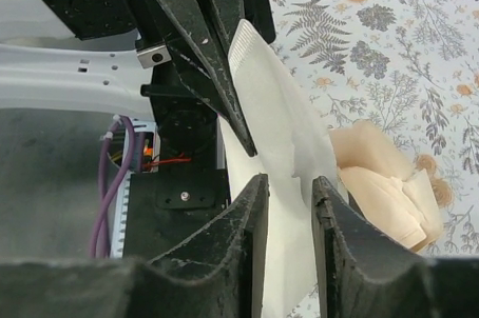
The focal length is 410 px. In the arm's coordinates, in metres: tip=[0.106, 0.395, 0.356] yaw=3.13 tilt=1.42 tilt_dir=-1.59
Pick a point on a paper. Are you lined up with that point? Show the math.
Paper: at (294, 152)
Going straight down, the gripper lands at: (270, 315)
Error right in the picture ≈ 0.004 m
Error up in the picture ≈ 0.019 m
Picture right, in the arm's axes = (cos(yaw), sin(yaw)) = (cos(3.13), sin(3.13)) = (-1.000, 0.012)
Picture up, in the arm's axes = (-sin(yaw), cos(yaw)) = (-0.012, -1.000)
Move = error right × picture right + error up × picture up = 0.004 × (-1.000, 0.012) + 0.019 × (-0.012, -1.000) = (-0.004, -0.019) m
Goal = tip + move = (0.106, 0.395) + (-0.004, -0.019) = (0.102, 0.376) m
Distance to move = √((-0.004)² + (-0.019)²) = 0.019 m
Lined up (within 0.02 m)? 0.019 < 0.02, so yes
